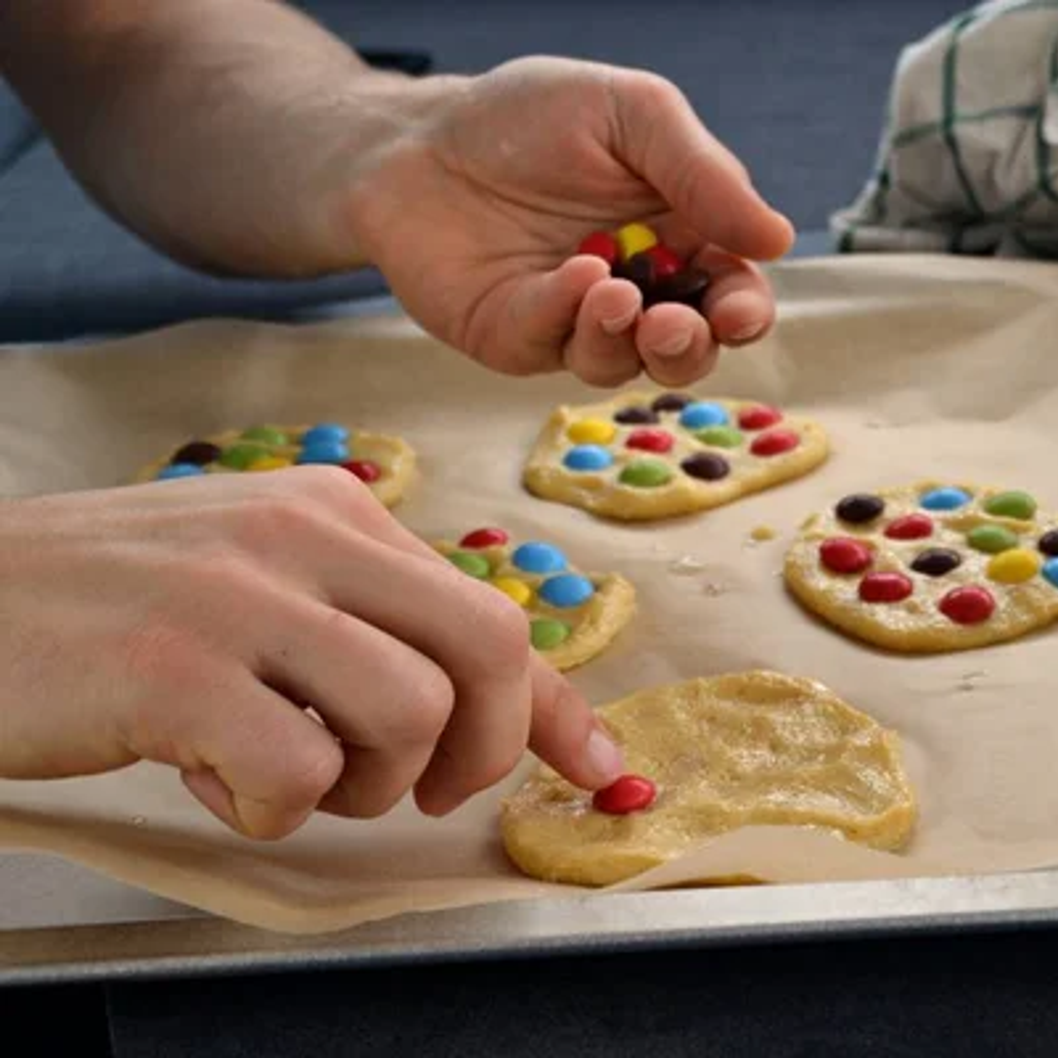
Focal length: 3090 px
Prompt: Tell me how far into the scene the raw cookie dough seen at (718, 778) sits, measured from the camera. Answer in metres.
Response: It's about 0.765 metres away.

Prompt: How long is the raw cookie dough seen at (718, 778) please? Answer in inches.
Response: I'd guess 3.9 inches.

